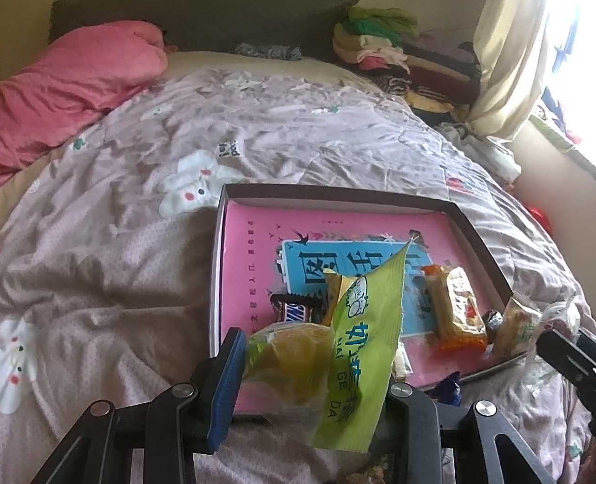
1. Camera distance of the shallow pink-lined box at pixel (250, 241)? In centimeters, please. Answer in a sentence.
It's 27.7 centimetres away.
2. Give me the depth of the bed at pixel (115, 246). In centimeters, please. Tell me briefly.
Around 21.4 centimetres.
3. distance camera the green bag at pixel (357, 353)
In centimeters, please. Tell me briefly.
Somewhere near 8.7 centimetres.
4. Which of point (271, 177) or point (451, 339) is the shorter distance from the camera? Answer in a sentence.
Pretty sure it's point (451, 339).
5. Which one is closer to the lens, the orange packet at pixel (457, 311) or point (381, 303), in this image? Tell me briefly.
point (381, 303)
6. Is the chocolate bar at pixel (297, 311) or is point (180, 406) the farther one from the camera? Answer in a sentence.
I'd go with the chocolate bar at pixel (297, 311).
